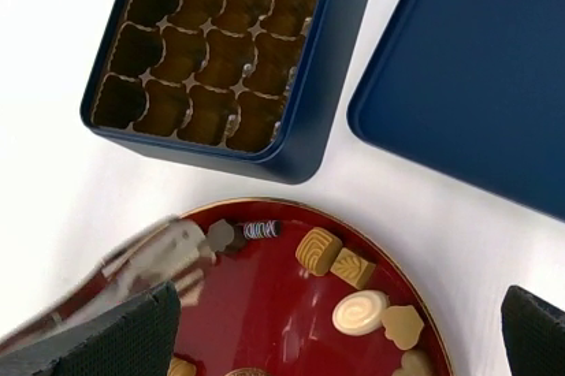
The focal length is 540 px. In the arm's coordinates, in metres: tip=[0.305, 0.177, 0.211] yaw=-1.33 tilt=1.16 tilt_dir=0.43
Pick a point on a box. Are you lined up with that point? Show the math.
Box: at (335, 58)
Where the gripper would land if lowered vertically: (467, 338)
Gap right in the picture ≈ -0.076 m
Gap up in the picture ≈ 0.192 m
Picture right, in the arm's axes = (cos(yaw), sin(yaw)) = (cos(-1.33), sin(-1.33)) = (0.238, -0.971)
Picture up, in the arm's axes = (-sin(yaw), cos(yaw)) = (0.971, 0.238)
Move = gap right × picture right + gap up × picture up = -0.076 × (0.238, -0.971) + 0.192 × (0.971, 0.238) = (0.168, 0.119) m
Target = tip + move = (0.305, 0.177) + (0.168, 0.119) = (0.473, 0.296) m
Length of the move = √(0.168² + 0.119²) = 0.206 m
Lined up (within 0.02 m)? 0.206 ≥ 0.02, so no
